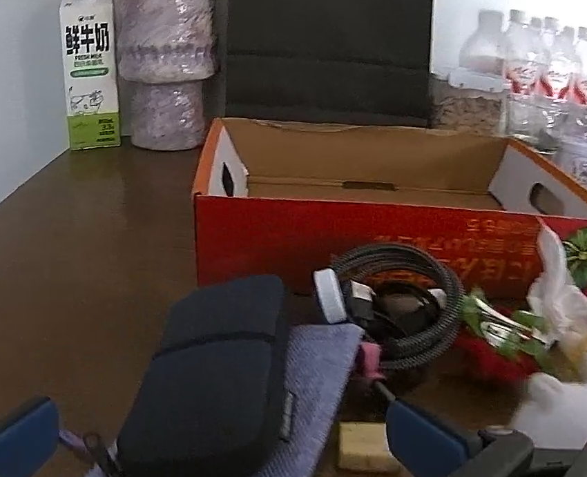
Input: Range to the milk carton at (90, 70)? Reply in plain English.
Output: Relative to the camera, the milk carton at (90, 70) sits at a depth of 62.4 cm.
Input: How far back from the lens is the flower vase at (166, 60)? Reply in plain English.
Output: Seen from the camera, the flower vase at (166, 60) lies at a depth of 59.7 cm.
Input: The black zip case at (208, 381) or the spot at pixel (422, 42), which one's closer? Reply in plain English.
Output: Looking at the spot at pixel (422, 42) and the black zip case at (208, 381), what sits nearer the lens is the black zip case at (208, 381).
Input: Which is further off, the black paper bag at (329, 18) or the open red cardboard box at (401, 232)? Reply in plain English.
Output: Of the black paper bag at (329, 18) and the open red cardboard box at (401, 232), the more distant from the viewpoint is the black paper bag.
